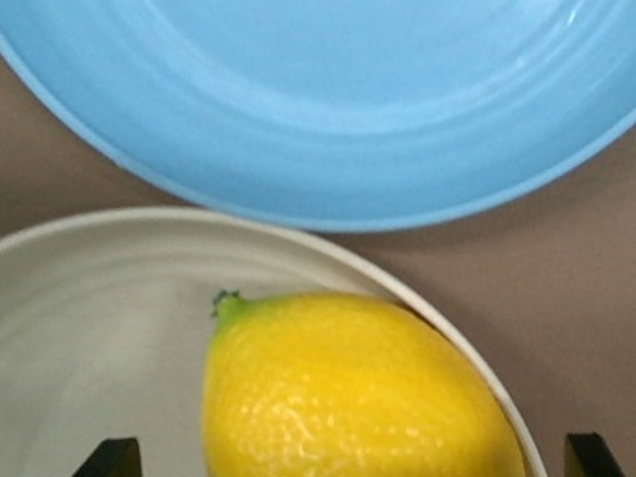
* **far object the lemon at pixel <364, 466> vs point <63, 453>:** point <63, 453>
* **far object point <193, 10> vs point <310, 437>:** point <193, 10>
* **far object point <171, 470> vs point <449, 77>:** point <171, 470>
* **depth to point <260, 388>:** 0.154 metres
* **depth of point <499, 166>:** 0.167 metres
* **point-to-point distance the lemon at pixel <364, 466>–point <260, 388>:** 0.027 metres
